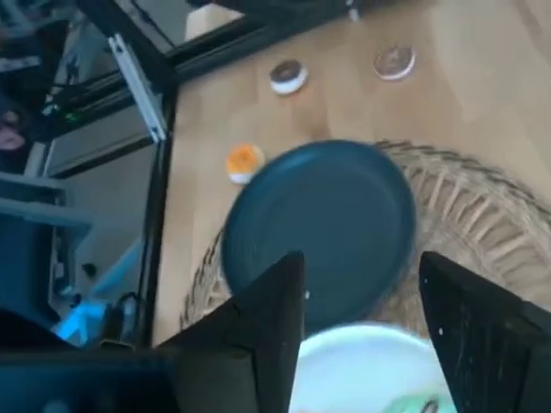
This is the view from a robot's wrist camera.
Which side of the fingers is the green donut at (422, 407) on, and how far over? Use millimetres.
Estimate: 53mm right.

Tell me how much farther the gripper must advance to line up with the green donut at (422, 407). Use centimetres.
9.3cm along the approach axis.

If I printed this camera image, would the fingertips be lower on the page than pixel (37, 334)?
No.

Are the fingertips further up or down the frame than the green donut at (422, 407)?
The fingertips are further up in the frame.

